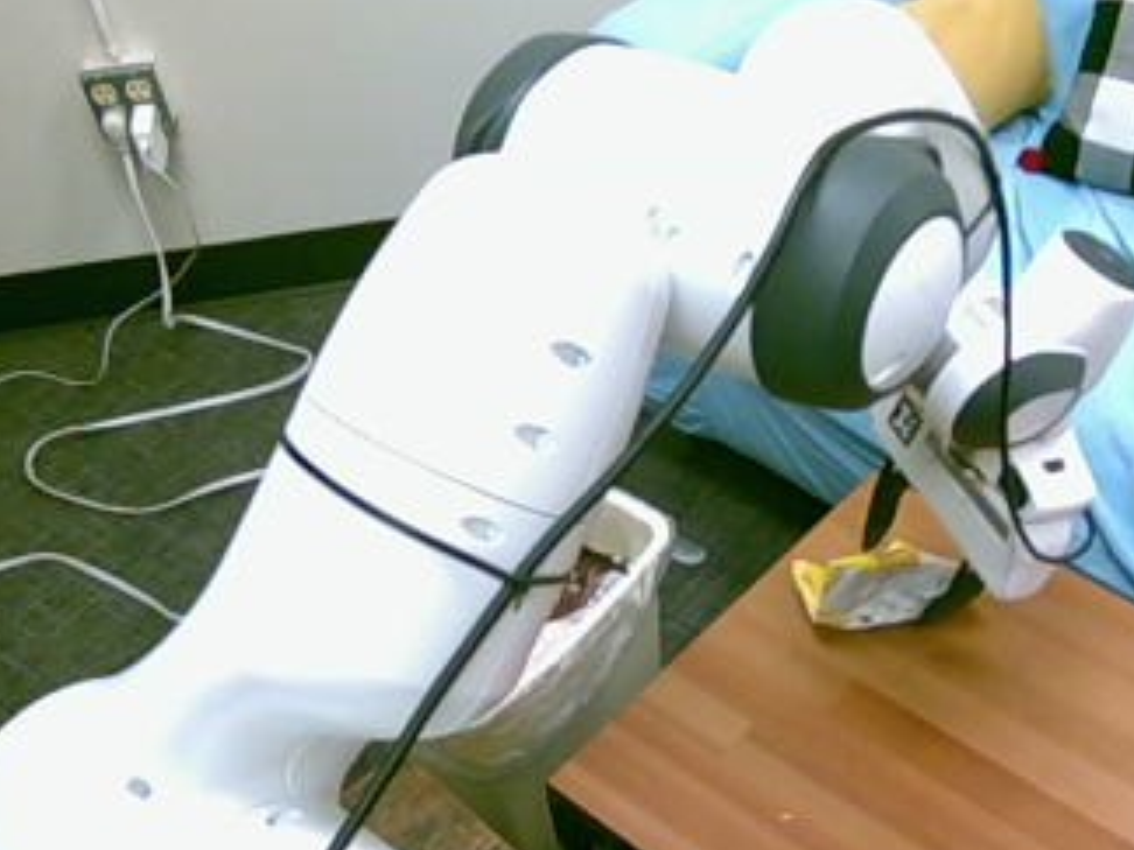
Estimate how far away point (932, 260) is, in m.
0.485
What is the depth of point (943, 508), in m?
1.057
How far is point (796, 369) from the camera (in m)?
0.490
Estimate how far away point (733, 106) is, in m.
0.500
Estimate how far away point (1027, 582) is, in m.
1.008
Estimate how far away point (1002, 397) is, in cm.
85.3
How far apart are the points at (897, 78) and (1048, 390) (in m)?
0.343
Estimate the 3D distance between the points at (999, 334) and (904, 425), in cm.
22.7
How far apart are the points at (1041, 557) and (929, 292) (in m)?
0.535
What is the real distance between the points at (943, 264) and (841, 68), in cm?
12.0
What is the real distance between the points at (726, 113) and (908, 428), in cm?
59.6
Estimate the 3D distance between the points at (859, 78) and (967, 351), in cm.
32.1
